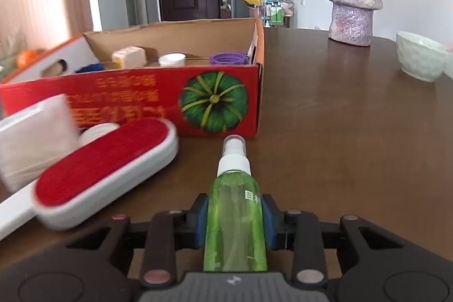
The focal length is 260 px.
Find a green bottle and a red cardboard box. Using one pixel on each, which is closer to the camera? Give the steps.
Green bottle: at (235, 240), depth ≈ 10.2 cm
Red cardboard box: at (203, 98), depth ≈ 20.9 cm
Comparison: 10.2 < 20.9
Closer: green bottle
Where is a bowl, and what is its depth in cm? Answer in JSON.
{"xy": [423, 59], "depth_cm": 33.4}
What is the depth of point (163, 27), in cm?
38.3
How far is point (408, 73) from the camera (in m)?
0.380
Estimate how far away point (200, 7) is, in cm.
426.1
